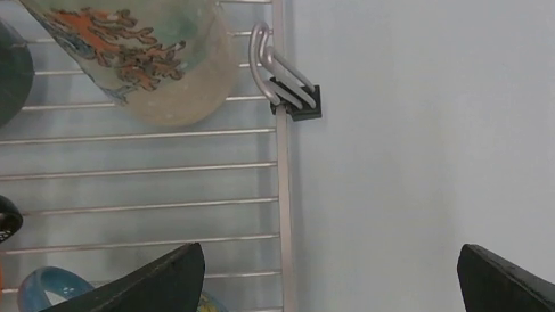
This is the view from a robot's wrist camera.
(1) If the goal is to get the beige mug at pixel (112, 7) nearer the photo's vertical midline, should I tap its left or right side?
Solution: Left
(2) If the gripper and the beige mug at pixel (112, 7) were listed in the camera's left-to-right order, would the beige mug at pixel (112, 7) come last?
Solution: No
